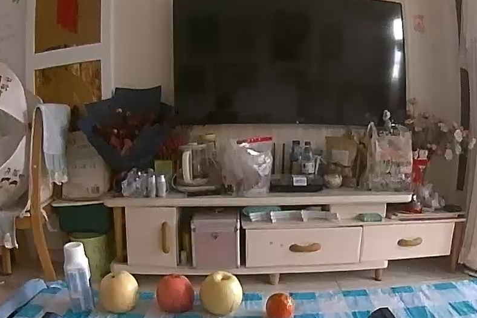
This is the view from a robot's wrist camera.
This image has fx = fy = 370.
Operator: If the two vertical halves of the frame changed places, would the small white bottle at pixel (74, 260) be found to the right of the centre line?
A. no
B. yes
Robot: B
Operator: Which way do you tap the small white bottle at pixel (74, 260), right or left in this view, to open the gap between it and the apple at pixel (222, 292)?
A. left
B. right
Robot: A
